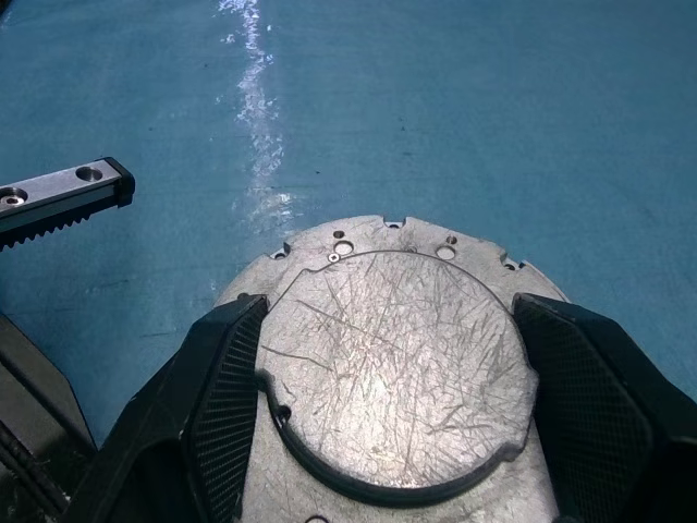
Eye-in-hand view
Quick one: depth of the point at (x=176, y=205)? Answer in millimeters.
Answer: Around 166 millimeters.
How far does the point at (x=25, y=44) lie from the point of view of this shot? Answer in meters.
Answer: Around 0.22 meters.
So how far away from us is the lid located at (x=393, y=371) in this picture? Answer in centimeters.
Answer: Around 9 centimeters.
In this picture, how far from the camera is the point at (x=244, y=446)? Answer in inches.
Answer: Around 3 inches.
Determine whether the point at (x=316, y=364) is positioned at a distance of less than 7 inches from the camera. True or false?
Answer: True.
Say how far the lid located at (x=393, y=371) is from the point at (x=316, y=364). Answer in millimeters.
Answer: Around 16 millimeters.
